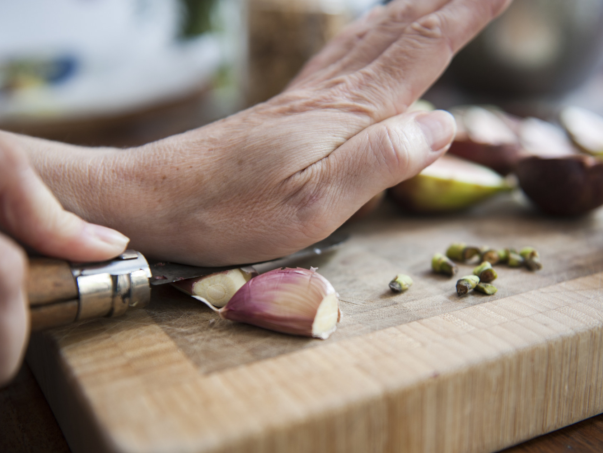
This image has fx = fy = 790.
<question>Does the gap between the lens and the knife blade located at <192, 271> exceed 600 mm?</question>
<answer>No</answer>
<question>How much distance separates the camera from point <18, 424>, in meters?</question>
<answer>0.213 m</answer>
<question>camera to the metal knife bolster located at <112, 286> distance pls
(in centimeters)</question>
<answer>20.0 cm</answer>
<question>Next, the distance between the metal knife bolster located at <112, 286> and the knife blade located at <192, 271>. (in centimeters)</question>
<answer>3.6 cm</answer>
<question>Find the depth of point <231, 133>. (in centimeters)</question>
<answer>24.6 cm</answer>
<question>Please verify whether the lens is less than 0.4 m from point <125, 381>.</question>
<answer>Yes</answer>
